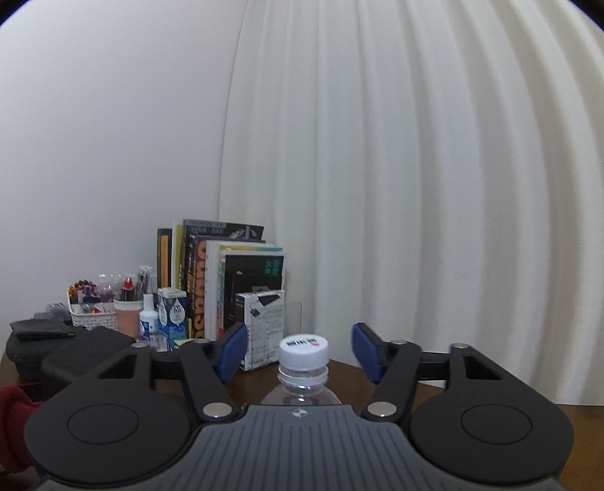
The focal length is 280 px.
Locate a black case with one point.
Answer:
[55, 344]

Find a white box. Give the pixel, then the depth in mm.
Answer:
[264,325], 537 mm

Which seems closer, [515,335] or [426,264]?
[515,335]

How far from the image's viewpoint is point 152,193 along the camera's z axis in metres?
0.762

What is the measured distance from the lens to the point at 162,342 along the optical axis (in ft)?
1.767

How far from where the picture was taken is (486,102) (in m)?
0.403

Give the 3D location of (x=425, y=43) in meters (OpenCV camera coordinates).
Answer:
(0.298, -0.509, 0.459)

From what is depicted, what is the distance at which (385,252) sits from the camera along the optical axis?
21.74 inches

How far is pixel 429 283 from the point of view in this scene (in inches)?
19.82

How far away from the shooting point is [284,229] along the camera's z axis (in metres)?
0.714

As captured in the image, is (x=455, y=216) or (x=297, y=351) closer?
(x=297, y=351)

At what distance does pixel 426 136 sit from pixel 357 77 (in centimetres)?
25.5

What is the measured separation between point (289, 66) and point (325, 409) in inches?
35.92

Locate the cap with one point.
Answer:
(303, 349)

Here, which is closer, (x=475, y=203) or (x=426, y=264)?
(x=475, y=203)

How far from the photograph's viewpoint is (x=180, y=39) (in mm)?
739

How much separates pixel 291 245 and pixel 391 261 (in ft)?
0.841

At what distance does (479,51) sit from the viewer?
1.262ft

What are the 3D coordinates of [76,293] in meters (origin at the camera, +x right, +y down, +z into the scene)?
(-0.556, 0.079, 0.547)

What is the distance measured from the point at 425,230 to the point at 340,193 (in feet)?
0.688
